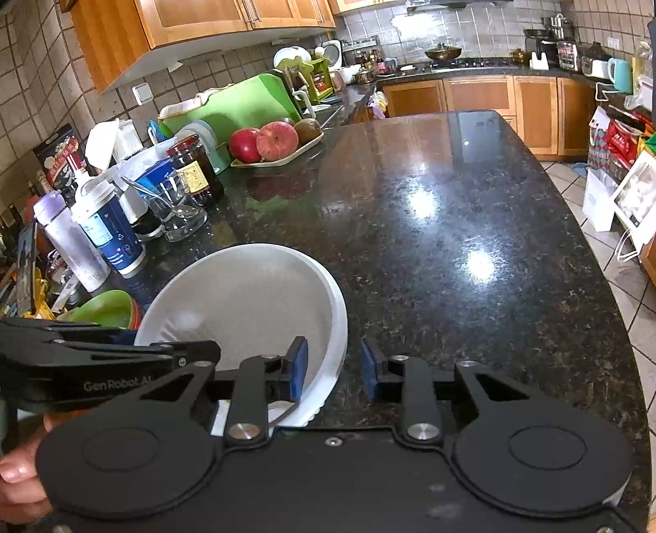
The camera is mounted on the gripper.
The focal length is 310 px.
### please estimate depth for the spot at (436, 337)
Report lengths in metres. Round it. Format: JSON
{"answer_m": 0.20}

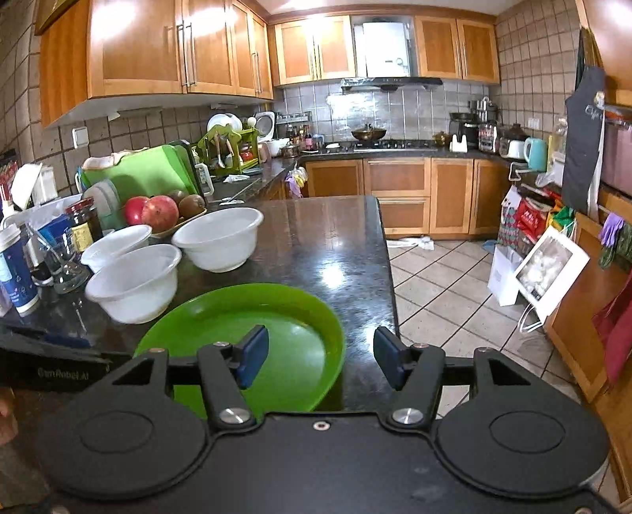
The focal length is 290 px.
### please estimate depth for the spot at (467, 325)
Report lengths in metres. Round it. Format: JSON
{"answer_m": 1.60}

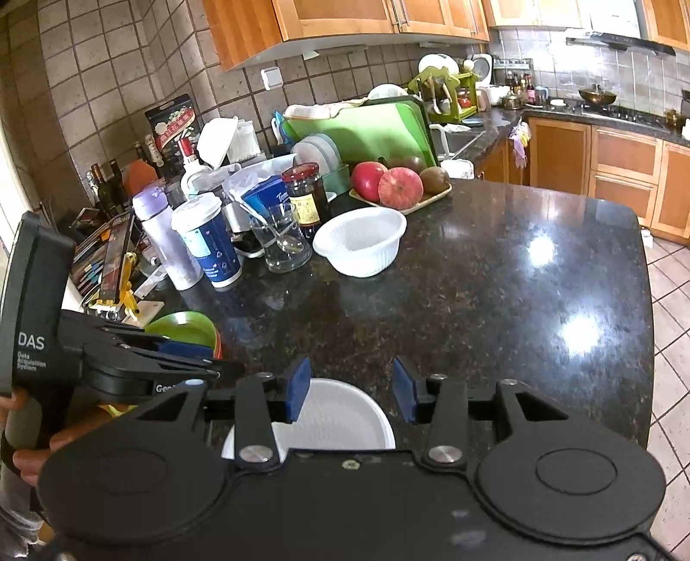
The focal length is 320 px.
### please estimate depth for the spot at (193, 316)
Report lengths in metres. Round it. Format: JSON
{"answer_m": 0.41}

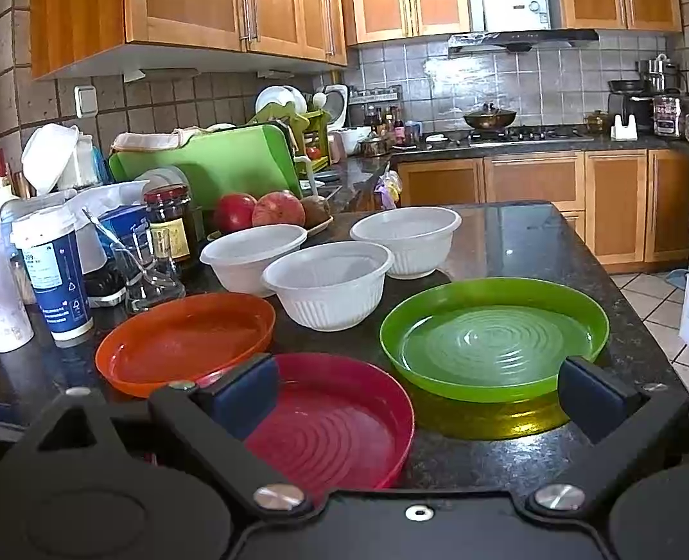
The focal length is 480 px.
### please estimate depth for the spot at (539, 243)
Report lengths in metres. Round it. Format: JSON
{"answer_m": 0.59}

